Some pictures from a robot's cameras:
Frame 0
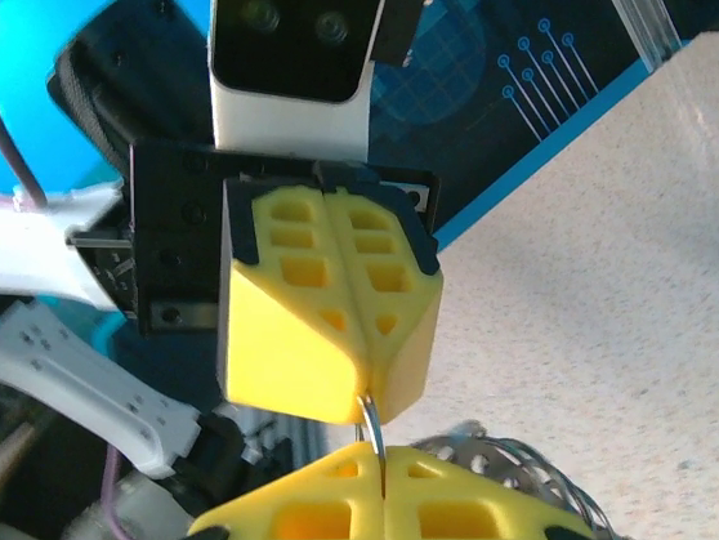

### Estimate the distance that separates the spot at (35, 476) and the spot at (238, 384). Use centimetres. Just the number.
226.6

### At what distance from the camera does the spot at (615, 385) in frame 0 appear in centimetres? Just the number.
38.7

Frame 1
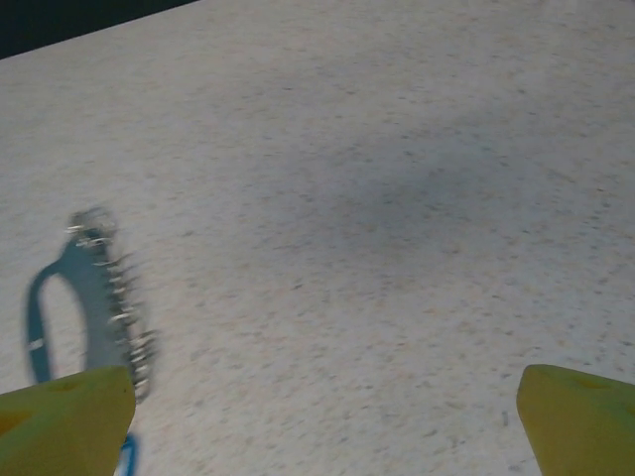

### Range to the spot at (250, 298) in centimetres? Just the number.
28.1

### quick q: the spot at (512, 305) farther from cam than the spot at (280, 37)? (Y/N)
N

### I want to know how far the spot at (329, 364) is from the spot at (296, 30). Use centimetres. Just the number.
31.6

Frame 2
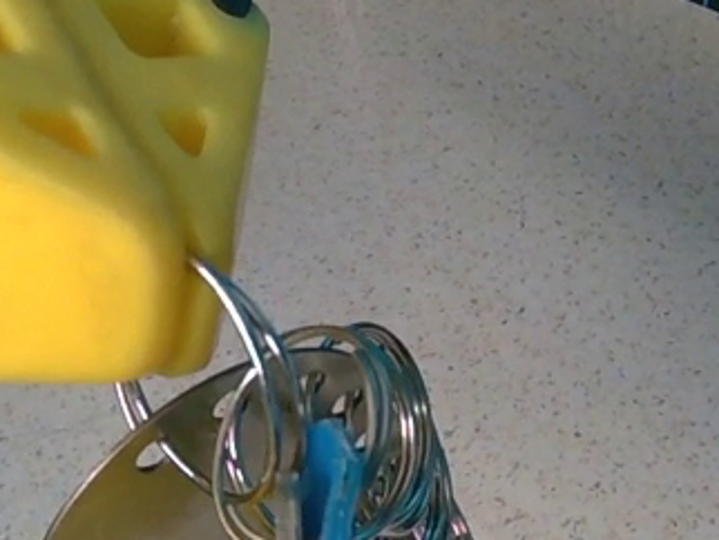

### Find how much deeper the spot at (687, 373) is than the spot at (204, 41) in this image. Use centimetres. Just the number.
36.2

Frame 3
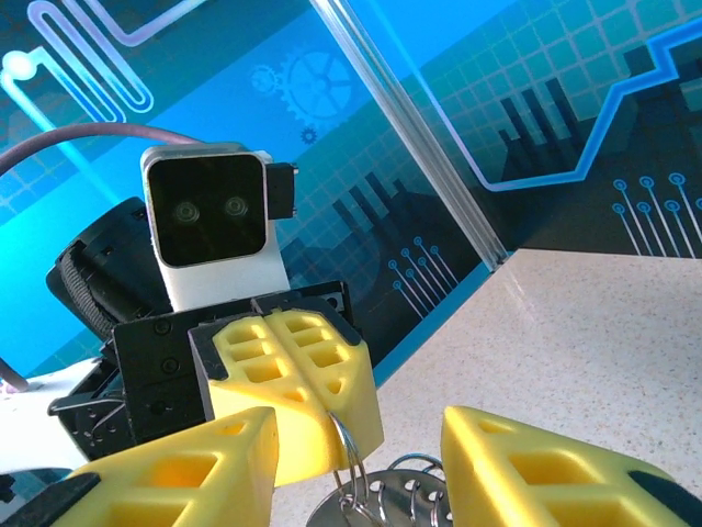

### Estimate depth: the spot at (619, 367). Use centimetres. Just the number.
50.6

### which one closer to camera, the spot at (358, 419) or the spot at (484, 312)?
spot at (358, 419)

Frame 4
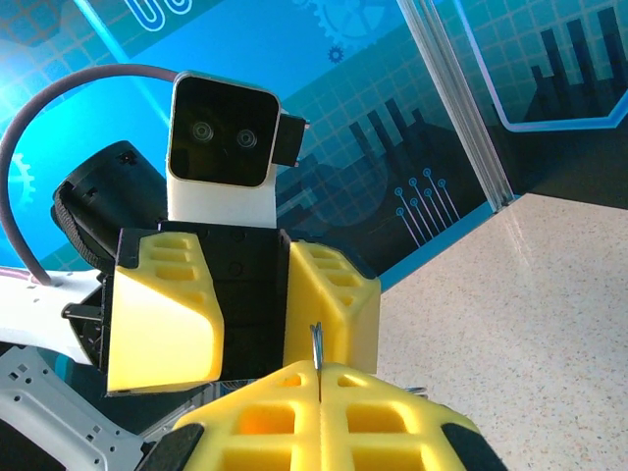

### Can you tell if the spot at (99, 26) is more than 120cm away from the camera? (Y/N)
N

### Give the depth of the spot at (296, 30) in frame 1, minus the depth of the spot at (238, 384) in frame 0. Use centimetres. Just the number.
26.9

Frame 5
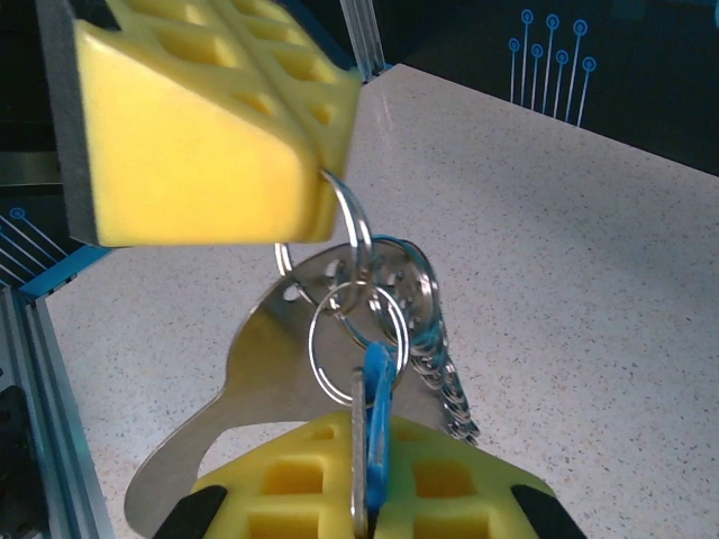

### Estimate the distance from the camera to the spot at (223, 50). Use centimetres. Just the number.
7.2

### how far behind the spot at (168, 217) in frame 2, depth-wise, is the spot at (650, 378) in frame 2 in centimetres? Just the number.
38.3

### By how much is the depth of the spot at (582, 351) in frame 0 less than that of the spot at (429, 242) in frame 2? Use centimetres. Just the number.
9.8

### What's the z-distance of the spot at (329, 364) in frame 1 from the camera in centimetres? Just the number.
25.4

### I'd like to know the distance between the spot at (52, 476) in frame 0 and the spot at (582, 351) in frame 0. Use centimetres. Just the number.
212.5

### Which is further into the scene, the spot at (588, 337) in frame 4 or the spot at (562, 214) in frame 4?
spot at (562, 214) in frame 4

